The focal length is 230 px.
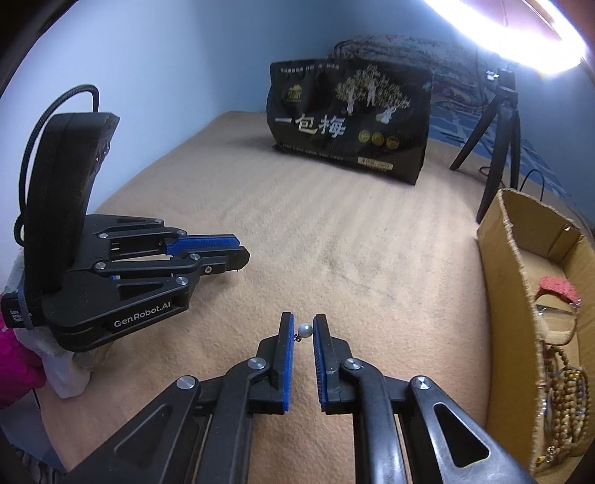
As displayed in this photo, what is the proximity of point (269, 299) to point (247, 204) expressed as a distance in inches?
5.20

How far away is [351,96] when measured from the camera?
23.5 centimetres

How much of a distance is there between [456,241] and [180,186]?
0.382m

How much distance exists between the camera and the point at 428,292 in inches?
6.46

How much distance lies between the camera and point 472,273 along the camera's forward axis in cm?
16.8

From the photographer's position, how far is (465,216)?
21.7 cm

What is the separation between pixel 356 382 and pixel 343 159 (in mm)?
287

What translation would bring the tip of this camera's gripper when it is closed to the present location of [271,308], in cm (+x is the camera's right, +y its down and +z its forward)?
(-2.3, 0.2, 4.3)

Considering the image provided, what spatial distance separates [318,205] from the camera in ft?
0.802

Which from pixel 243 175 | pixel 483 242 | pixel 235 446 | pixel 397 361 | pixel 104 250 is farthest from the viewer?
pixel 243 175

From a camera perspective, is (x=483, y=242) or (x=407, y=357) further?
(x=483, y=242)

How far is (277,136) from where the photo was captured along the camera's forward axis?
1.079 ft

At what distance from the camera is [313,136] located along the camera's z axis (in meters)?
0.294

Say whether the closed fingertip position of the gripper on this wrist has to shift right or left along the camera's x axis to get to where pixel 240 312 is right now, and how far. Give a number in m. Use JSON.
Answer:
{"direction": "left", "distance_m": 0.048}

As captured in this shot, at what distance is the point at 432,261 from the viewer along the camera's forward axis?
18.2cm

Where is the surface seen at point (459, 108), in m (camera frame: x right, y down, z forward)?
(0.674, -0.632, 0.630)

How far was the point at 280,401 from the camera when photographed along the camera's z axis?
61 mm

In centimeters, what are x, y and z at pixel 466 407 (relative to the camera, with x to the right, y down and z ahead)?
(11.6, 10.3, 10.1)

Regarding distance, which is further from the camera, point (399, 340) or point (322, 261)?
point (322, 261)

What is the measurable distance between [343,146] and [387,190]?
0.087 meters

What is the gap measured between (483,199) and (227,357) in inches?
12.66

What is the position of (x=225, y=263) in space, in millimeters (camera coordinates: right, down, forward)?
(-52, 3, 154)

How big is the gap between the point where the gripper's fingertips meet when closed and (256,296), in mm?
63

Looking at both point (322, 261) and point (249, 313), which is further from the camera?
point (322, 261)

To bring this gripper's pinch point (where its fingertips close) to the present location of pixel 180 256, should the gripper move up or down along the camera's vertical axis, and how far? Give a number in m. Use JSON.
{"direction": "up", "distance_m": 0.038}

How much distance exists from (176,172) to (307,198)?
266 millimetres

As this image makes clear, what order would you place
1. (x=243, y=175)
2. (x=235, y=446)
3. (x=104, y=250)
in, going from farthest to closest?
(x=243, y=175), (x=104, y=250), (x=235, y=446)
